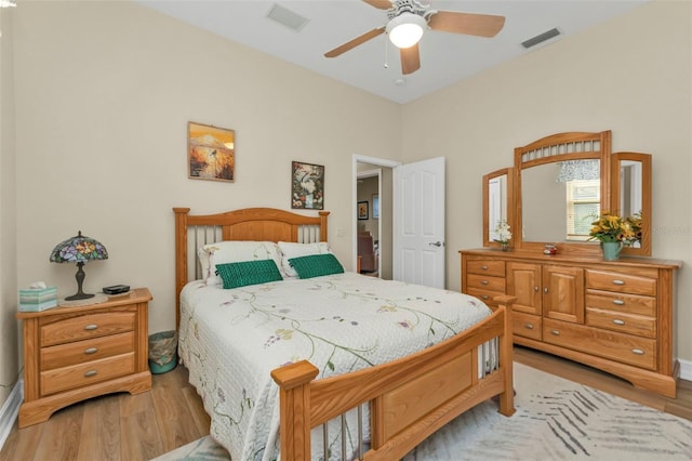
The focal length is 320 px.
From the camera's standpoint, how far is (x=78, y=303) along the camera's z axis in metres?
2.04

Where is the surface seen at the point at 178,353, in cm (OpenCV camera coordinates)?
(-139, 102, 264)

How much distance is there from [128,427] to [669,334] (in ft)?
11.7

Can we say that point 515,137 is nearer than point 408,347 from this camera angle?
No

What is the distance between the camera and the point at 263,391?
1160 mm

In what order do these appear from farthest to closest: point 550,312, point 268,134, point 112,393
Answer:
point 268,134, point 550,312, point 112,393

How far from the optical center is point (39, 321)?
1.90 m

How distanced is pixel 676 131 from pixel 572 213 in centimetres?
92

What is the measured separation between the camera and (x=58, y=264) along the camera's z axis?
233cm

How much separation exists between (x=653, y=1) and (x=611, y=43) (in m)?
0.35

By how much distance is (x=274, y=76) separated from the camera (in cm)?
345

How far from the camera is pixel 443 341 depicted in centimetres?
161

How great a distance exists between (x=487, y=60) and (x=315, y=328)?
3.53 m

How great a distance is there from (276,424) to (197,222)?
2.24m

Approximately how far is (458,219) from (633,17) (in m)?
2.37

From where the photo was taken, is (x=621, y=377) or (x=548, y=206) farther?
(x=548, y=206)

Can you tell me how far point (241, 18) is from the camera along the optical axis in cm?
282

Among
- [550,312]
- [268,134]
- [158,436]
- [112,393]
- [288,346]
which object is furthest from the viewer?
[268,134]

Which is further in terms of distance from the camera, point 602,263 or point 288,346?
point 602,263

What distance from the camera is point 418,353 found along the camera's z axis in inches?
55.4

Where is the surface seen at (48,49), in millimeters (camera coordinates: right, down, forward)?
(-2173, -1321, 2309)

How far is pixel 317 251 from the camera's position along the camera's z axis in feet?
10.8

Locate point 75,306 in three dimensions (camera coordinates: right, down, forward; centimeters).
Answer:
(-171, 48, 200)
